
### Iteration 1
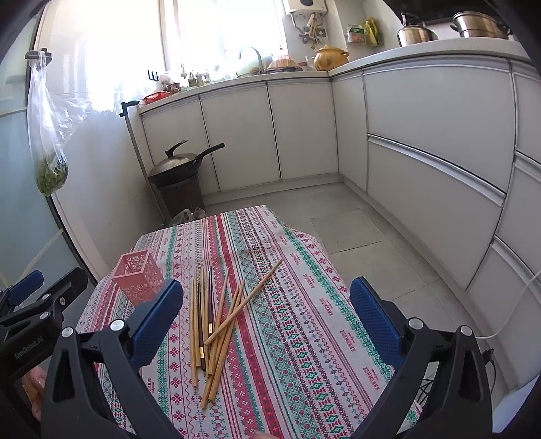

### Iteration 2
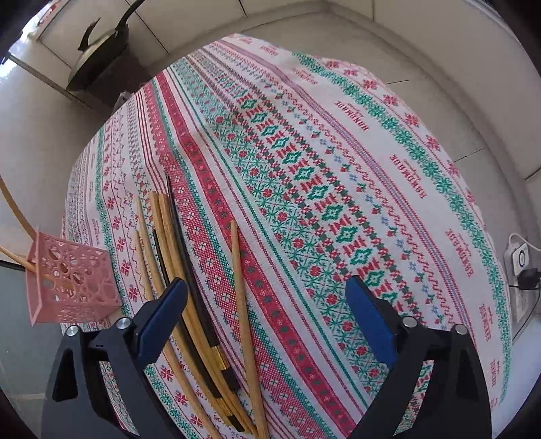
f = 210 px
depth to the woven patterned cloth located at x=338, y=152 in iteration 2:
14.8 cm
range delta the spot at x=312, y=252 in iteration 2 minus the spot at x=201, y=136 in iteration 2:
-4.3 cm
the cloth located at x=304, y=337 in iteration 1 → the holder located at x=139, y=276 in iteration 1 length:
29.6 cm
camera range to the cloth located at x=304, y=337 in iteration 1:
27.5 cm
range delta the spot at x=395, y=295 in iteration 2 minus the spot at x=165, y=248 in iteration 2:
-5.2 cm
